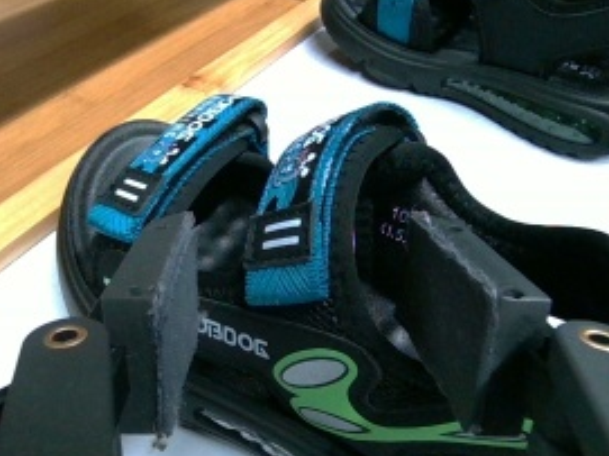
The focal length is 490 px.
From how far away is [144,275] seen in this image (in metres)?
0.07

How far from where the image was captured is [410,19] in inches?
10.54

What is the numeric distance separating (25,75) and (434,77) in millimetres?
225

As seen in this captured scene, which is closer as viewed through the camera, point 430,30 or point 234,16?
point 430,30

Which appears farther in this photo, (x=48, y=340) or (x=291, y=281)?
(x=291, y=281)

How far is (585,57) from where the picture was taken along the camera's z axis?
26.8 cm

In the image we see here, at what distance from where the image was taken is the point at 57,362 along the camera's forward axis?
0.192 feet

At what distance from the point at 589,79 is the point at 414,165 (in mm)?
190

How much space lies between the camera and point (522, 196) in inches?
9.41

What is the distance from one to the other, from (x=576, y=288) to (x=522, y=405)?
42 millimetres

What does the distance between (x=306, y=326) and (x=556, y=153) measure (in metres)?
0.22

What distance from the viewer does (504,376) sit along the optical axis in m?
0.07

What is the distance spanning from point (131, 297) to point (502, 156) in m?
0.23

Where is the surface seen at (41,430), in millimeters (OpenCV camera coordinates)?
(-27, 21, 48)

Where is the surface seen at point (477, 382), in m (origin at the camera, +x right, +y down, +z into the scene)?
(0.025, 0.022, 0.074)

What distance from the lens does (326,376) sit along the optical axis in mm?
104

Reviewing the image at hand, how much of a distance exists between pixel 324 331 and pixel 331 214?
0.078 ft

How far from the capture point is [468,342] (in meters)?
0.08

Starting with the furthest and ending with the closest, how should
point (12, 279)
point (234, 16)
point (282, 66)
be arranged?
1. point (234, 16)
2. point (282, 66)
3. point (12, 279)

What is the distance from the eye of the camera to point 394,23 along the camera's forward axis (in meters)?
0.27

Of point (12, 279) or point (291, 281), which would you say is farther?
point (12, 279)

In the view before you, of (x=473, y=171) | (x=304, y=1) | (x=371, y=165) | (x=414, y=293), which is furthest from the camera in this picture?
(x=304, y=1)

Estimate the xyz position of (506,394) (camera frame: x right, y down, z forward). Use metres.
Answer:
(0.029, 0.024, 0.074)
